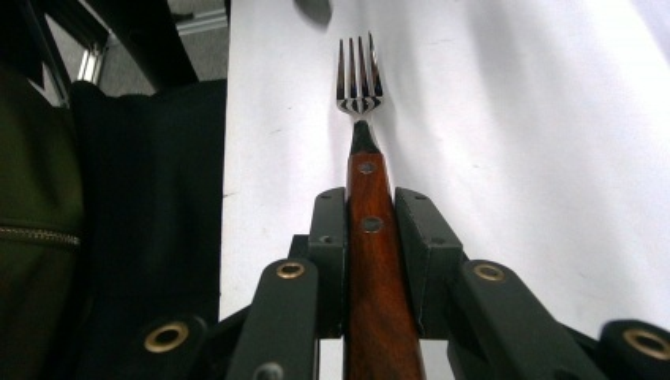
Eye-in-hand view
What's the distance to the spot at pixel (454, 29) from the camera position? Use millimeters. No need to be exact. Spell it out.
two hundred millimetres
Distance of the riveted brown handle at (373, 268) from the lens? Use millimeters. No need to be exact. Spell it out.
eighty millimetres
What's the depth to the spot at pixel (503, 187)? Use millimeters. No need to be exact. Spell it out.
one hundred sixty-one millimetres
